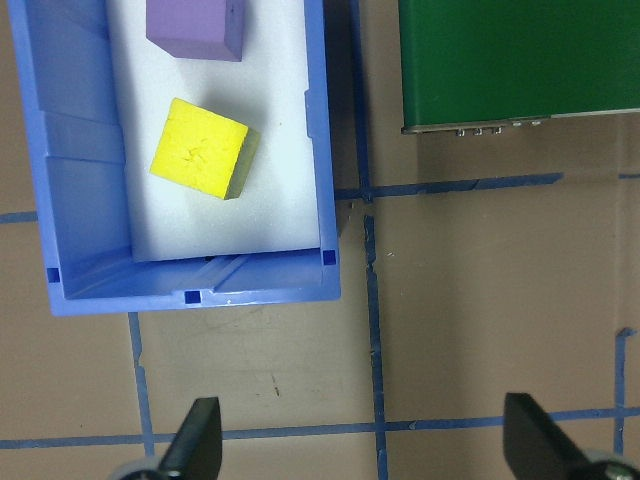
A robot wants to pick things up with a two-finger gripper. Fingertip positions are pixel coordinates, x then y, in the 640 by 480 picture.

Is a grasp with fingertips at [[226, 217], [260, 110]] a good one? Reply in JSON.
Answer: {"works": true}

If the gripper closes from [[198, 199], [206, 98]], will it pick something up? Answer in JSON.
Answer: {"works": true}

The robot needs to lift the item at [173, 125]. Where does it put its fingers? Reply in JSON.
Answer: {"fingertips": [[159, 133], [257, 170]]}

